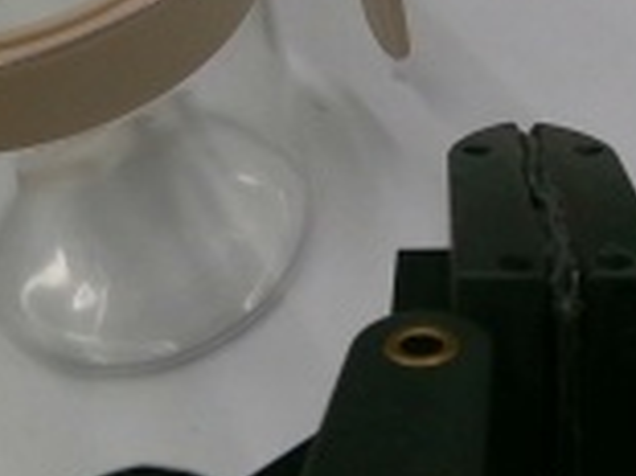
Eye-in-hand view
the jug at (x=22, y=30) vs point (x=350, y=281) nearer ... the jug at (x=22, y=30)
